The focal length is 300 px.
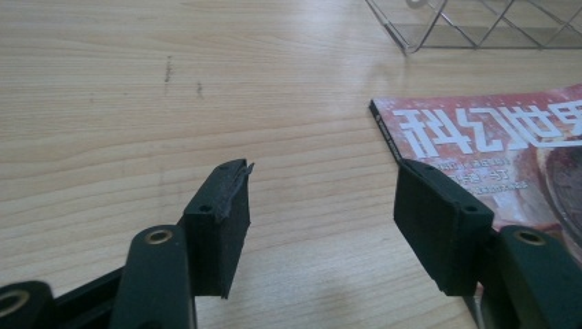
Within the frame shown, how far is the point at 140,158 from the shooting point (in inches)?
6.27

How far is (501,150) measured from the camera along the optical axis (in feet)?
0.621

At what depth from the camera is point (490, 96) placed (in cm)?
22.5

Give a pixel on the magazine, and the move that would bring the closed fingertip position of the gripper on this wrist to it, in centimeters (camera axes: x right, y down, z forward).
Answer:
(507, 147), offset (13.0, -1.9, 7.8)

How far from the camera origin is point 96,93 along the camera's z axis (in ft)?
0.600

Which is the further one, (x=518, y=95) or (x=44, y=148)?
(x=518, y=95)

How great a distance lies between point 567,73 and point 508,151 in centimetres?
16.8

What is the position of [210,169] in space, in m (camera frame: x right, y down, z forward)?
(-0.043, 0.002, 0.161)

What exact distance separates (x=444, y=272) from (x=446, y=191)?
0.067 feet

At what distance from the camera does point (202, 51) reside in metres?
0.223

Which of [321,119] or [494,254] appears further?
[321,119]

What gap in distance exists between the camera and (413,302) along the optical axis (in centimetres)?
13.3

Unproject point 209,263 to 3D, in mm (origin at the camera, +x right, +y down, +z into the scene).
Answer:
(-20, 24, 72)

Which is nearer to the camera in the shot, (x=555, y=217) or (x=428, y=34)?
(x=555, y=217)

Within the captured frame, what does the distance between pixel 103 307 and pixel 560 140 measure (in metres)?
0.270

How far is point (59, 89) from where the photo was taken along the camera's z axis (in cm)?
18.1

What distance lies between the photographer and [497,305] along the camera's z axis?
63mm

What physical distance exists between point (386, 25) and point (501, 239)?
272 mm
